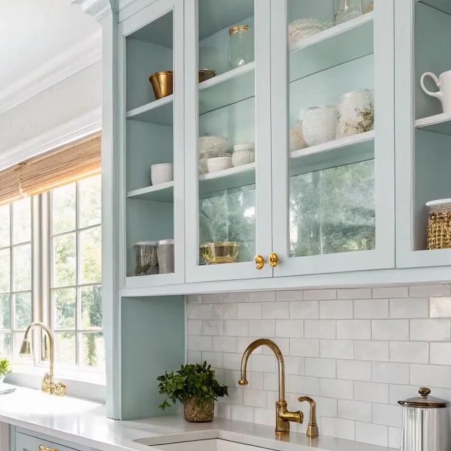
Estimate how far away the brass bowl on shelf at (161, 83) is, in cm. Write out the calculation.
Endpoints: (159, 71), (159, 99)
Physical span ~ 10.6 cm
Span in pixels = 99 - 71 = 28 px
Focal length ~ 680 px
Depth = focal length * physical span / span in pixels = 680 * 10.6 / 28 = 257.4 cm
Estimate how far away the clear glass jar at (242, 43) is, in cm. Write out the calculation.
Endpoints: (240, 24), (240, 66)
Physical span ~ 13.7 cm
Span in pixels = 66 - 24 = 42 px
Depth = focal length * physical span / span in pixels = 680 * 13.7 / 42 = 221.8 cm
